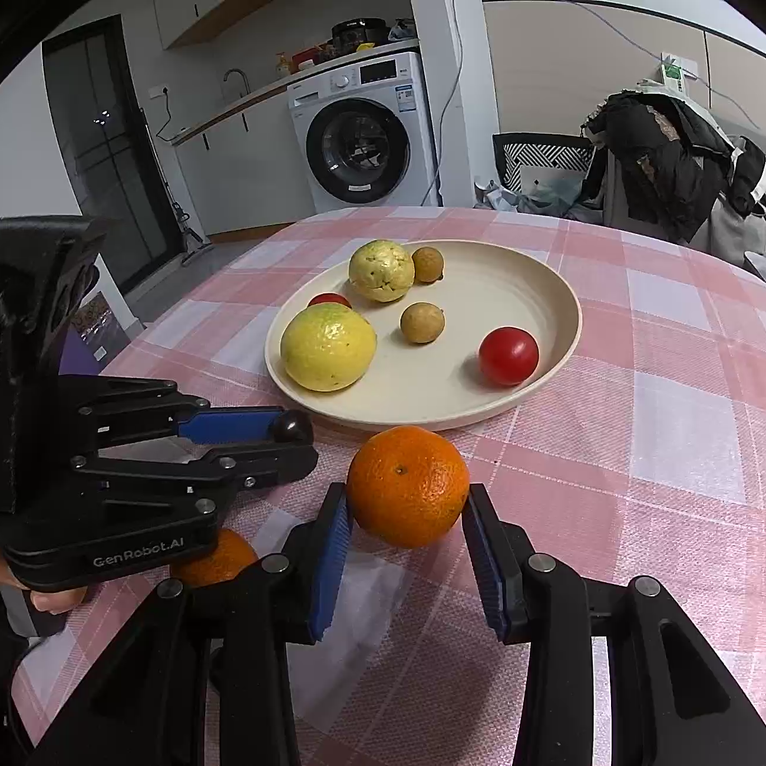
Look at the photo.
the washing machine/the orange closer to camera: orange
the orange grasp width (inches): 1.5
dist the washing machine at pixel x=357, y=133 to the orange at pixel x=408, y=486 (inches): 65.0
